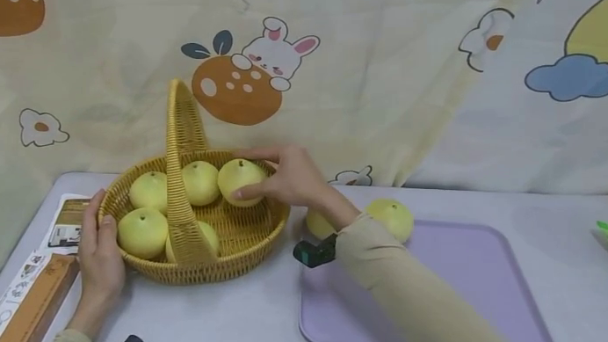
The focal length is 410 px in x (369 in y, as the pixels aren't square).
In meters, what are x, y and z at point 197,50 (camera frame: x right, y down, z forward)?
(-0.140, -0.176, 0.515)

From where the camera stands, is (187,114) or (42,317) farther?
(187,114)

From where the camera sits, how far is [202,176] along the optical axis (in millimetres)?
615

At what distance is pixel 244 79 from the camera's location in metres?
0.530

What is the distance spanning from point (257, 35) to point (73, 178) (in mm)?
447

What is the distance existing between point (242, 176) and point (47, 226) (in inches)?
12.77

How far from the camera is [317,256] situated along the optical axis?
1.649 ft

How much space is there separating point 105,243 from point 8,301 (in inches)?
5.84

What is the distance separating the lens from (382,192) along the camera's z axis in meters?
0.723

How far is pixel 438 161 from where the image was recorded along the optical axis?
707mm

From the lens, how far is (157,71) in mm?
534

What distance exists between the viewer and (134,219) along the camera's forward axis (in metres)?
0.531

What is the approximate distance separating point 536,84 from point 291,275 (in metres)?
0.437

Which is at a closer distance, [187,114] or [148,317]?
[148,317]

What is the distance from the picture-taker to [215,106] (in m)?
0.589

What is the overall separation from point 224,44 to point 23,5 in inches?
9.75

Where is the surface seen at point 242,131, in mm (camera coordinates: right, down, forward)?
(-95, -68, 625)

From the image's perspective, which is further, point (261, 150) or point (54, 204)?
point (54, 204)

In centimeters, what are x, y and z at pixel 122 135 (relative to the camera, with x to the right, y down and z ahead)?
(-29.2, -6.1, 62.6)

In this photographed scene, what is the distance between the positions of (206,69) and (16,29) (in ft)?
0.800

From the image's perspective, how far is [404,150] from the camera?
69.0 cm
